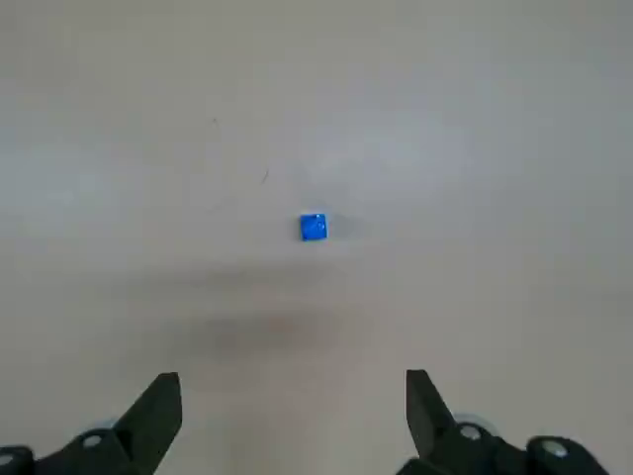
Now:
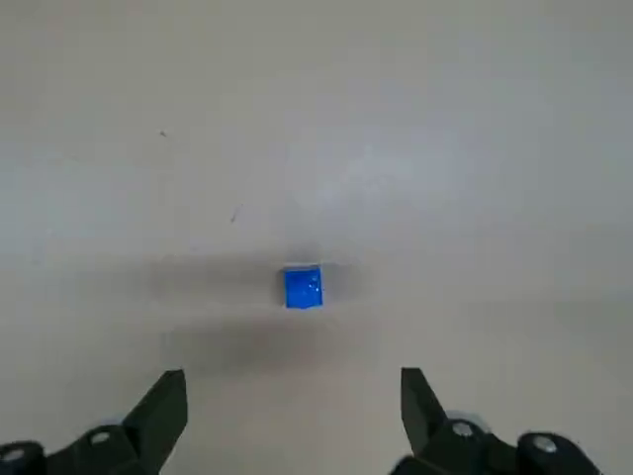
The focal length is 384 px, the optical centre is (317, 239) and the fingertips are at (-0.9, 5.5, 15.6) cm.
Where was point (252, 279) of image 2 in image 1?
[276, 224]
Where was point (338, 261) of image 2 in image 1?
[339, 211]
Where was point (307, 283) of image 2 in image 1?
[316, 222]
